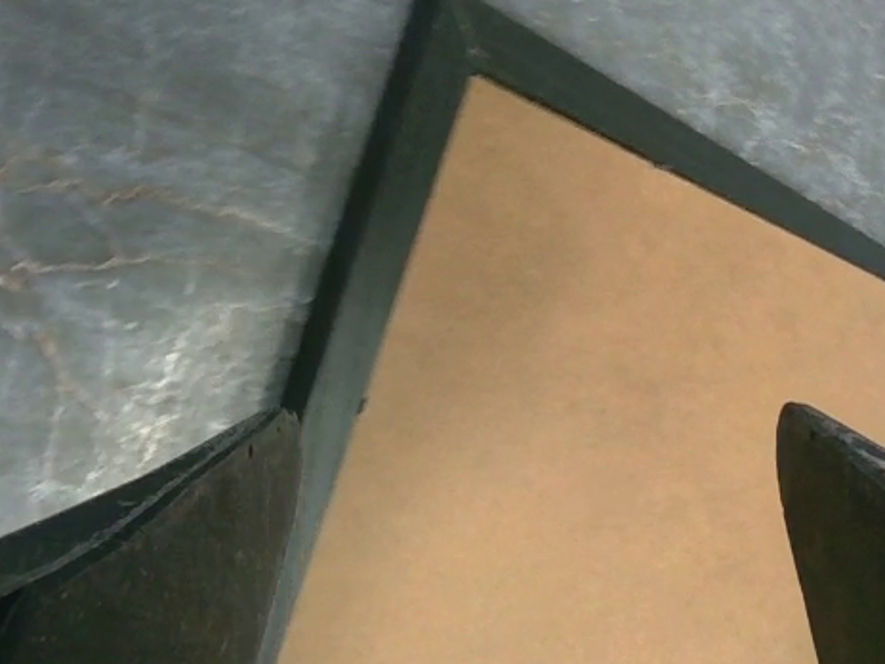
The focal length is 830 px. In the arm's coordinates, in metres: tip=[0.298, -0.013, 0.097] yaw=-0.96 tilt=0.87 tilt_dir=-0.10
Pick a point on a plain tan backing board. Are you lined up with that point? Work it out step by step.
Plain tan backing board: pixel (552, 621)
Going straight down, the gripper lands at: (351, 335)
Error right in the picture ≈ 0.066 m
Error up in the picture ≈ -0.113 m
Picture right, in the arm's axes = (cos(yaw), sin(yaw)) = (cos(-0.96), sin(-0.96)) = (0.574, -0.819)
Picture up, in the arm's axes = (-sin(yaw), cos(yaw)) = (0.819, 0.574)
Move = error right × picture right + error up × picture up = 0.066 × (0.574, -0.819) + (-0.113) × (0.819, 0.574) = (-0.055, -0.119) m
Target = tip + move = (0.298, -0.013) + (-0.055, -0.119) = (0.243, -0.132) m
Distance to move = √((-0.055)² + (-0.119)²) = 0.131 m
Lined up (within 0.02 m)? 0.131 ≥ 0.02, so no
